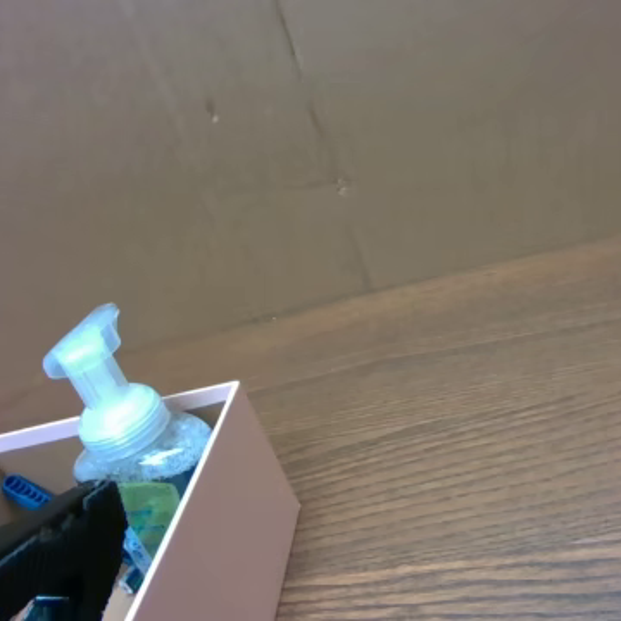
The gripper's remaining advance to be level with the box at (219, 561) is 4.6 inches.
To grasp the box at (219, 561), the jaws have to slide left.
